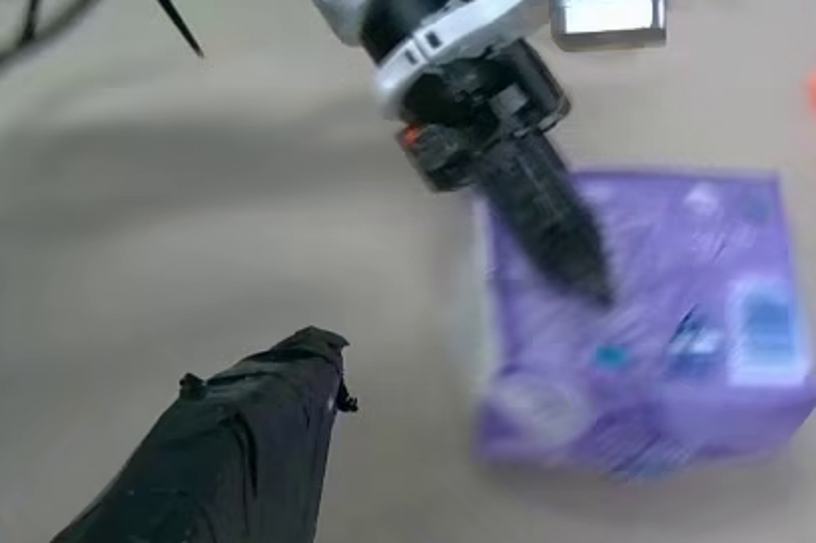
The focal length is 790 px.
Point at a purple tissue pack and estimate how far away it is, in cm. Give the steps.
Location: (667, 380)
Opposite edges: (479, 324), (807, 324)
Span in pixels = 807 - 479 = 328 px
True span ≈ 11.2 cm
Depth = focal length · true span / span in pixels = 790 · 11.2 / 328 = 27.0 cm
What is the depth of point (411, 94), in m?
0.273
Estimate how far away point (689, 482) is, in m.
0.284
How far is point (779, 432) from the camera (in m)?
0.272
